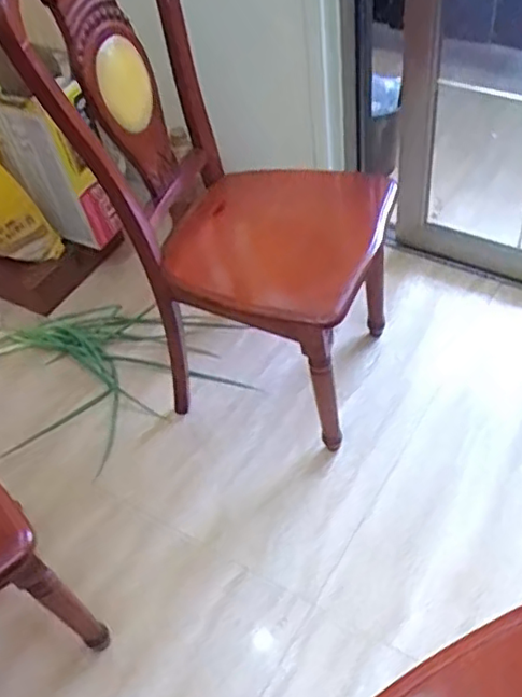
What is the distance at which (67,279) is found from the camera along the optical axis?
1.964 meters

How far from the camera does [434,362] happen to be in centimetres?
171.9

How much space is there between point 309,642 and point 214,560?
0.877ft

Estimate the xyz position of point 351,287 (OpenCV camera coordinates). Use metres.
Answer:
(0.163, -0.108, 1.213)

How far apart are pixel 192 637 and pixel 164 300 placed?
26.23 inches

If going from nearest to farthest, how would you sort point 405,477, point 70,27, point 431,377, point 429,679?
1. point 429,679
2. point 70,27
3. point 405,477
4. point 431,377

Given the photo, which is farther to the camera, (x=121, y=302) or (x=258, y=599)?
(x=121, y=302)

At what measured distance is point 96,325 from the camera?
177.3 centimetres

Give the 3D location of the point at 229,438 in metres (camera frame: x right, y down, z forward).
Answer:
(-0.072, 0.215, 1.588)

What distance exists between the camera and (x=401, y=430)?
5.026 ft

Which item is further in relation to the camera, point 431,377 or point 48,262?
point 48,262

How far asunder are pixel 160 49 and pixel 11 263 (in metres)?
0.786

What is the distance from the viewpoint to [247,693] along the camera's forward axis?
3.932 feet

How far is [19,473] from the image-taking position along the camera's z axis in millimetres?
1525

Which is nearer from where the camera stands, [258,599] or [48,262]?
[258,599]

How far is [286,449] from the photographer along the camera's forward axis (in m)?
1.555

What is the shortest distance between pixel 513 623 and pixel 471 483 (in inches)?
37.37

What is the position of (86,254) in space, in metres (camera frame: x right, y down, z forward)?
(-0.480, -0.255, 1.939)

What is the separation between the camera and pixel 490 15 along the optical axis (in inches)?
98.41

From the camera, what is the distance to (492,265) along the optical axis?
5.920 feet

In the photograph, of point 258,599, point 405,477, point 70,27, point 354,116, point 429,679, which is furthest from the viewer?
point 354,116

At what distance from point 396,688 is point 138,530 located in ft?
3.513

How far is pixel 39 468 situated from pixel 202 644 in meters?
0.560
